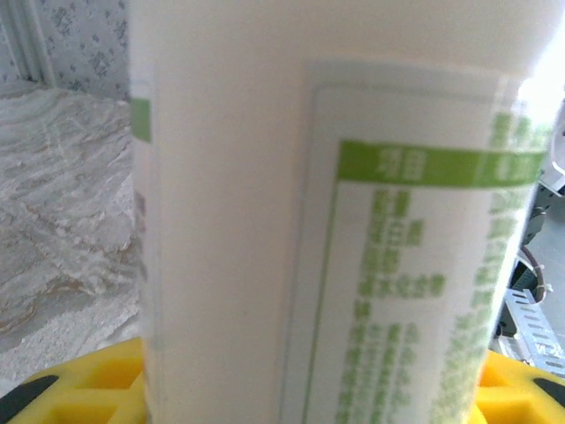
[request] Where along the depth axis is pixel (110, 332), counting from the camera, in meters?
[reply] 0.30 m.
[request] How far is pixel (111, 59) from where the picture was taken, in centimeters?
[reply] 65 cm.
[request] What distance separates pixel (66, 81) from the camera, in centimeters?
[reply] 69 cm.
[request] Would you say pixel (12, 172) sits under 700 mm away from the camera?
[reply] Yes.
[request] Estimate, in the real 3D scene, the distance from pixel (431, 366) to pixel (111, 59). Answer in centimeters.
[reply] 76 cm.
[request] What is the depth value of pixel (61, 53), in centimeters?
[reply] 66 cm.
